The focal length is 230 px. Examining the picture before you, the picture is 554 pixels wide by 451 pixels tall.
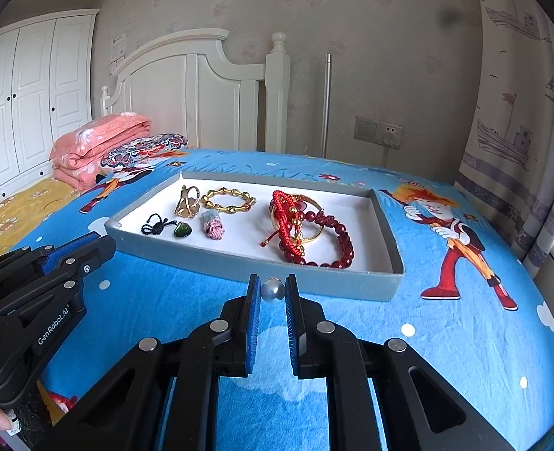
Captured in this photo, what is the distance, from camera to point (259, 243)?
235 mm

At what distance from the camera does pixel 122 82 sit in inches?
41.49

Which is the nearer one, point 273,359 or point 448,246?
point 273,359

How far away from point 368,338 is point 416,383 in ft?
0.327

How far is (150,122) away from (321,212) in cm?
128.2

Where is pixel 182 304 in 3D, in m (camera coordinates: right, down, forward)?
(-0.075, 0.062, 0.165)

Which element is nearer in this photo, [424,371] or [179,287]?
[424,371]

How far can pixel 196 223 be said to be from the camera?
10.33 inches

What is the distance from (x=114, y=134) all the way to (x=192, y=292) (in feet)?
3.809

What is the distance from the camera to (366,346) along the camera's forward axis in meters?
0.072

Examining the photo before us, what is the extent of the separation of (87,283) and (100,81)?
2.110 meters

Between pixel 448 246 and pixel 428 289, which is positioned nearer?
pixel 428 289

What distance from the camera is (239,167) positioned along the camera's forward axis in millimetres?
446

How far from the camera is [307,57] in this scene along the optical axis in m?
0.687

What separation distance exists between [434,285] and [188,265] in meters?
0.236

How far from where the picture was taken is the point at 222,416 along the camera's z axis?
0.310ft

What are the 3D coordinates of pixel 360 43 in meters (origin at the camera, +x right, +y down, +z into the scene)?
(0.298, -0.637, 0.583)

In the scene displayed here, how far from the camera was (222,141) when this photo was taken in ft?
3.127

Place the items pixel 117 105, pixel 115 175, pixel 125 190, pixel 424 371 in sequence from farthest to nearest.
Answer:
pixel 117 105, pixel 115 175, pixel 125 190, pixel 424 371

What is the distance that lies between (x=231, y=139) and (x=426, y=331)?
0.965 metres

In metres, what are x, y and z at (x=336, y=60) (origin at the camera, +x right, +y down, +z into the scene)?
(0.216, -0.591, 0.652)

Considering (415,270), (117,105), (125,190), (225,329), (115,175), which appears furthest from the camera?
(117,105)

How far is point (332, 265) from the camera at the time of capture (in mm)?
195
